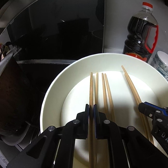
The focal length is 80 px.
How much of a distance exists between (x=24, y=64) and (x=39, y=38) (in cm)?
22.5

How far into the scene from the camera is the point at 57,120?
14.2cm

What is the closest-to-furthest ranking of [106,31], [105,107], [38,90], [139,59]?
1. [105,107]
2. [139,59]
3. [38,90]
4. [106,31]

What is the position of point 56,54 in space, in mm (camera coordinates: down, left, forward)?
(-124, 117, 301)

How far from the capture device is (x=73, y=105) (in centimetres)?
17.0

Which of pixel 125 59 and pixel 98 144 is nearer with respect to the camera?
pixel 98 144

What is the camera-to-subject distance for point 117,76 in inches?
8.26

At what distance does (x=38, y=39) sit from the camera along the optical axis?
0.856ft

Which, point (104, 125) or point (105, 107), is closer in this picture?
point (104, 125)

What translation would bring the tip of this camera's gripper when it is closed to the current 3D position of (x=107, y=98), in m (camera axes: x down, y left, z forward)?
(-0.006, -0.042, 0.043)

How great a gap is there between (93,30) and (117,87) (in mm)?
176

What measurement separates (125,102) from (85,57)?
140mm

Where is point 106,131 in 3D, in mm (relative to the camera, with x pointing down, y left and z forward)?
(48, -22, 69)

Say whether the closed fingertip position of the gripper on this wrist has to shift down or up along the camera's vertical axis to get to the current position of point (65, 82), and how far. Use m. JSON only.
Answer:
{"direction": "up", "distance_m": 0.042}

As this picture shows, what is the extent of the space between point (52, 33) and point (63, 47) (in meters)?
0.073

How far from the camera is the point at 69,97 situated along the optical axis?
0.595 ft

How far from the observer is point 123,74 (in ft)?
0.694

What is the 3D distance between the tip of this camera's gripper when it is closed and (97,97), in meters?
0.049

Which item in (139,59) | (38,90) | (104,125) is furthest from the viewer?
(38,90)

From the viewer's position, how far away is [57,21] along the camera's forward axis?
18.9 cm

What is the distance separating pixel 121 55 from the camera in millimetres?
186

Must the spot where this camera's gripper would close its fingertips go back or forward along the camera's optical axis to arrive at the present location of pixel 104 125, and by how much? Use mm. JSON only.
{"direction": "back", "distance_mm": 56}

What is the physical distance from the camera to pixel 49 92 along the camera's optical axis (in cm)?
13.0

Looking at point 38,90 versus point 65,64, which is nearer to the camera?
point 38,90

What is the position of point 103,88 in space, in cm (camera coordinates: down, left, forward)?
(1.1, -4.7, 18.6)

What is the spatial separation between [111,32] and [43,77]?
12.24 inches

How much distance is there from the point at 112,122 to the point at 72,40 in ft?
0.849
